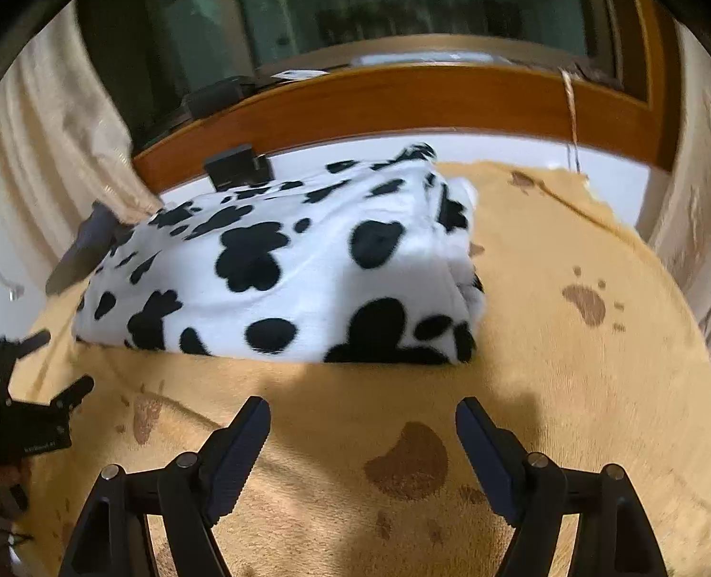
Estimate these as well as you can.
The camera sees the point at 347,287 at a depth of 171 millimetres.
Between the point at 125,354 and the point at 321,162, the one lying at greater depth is the point at 321,162.
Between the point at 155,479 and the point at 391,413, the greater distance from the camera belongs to the point at 391,413.
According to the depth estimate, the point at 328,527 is 99 millimetres from the camera.
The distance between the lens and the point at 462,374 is 149 millimetres.
